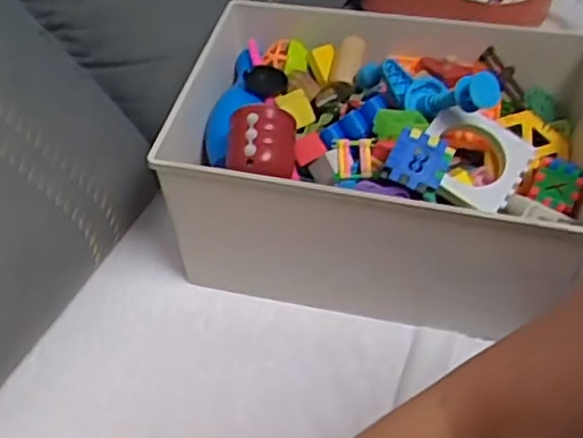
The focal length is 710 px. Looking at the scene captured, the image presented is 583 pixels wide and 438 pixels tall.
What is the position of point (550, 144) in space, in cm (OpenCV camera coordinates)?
(25.4, -7.3, 72.1)

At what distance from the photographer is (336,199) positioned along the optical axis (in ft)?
1.955

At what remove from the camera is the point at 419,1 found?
0.936 metres

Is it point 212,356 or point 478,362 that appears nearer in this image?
point 478,362

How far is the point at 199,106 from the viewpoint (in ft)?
2.659

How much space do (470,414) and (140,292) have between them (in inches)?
17.00

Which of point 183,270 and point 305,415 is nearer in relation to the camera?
point 305,415

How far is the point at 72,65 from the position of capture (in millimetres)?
851

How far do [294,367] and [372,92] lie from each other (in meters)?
0.292

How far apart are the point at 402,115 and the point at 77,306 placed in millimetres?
376

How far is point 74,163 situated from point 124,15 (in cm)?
23.5

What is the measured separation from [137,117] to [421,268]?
411 mm

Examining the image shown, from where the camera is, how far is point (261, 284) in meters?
0.714

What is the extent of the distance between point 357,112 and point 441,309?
20.5 cm

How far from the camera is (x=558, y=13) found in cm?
104.9

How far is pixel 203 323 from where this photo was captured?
27.70 inches

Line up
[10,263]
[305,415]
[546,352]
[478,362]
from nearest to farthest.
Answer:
[546,352] → [478,362] → [305,415] → [10,263]

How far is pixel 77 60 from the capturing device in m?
0.851

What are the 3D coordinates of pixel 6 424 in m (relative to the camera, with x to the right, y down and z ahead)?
(-0.255, 0.184, 0.617)

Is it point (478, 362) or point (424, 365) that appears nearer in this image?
point (478, 362)

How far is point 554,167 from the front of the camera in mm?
661

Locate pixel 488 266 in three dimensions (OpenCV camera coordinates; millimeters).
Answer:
(168, 41, 620)

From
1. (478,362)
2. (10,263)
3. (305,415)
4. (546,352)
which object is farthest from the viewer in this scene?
(10,263)
